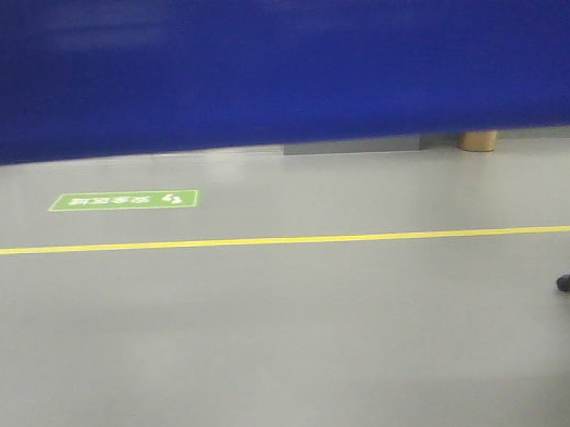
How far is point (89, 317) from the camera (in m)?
1.838
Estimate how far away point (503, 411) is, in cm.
136.7
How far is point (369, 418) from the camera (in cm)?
137.0
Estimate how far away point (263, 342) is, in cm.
169.6
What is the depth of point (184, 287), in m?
2.004
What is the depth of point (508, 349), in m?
1.624
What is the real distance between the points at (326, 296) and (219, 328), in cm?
42.7
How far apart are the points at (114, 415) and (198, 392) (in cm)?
22.4
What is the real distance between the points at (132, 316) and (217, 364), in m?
0.404
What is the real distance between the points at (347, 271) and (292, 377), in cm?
67.8
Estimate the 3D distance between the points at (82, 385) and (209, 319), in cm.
46.3
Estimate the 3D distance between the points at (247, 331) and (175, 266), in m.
0.529
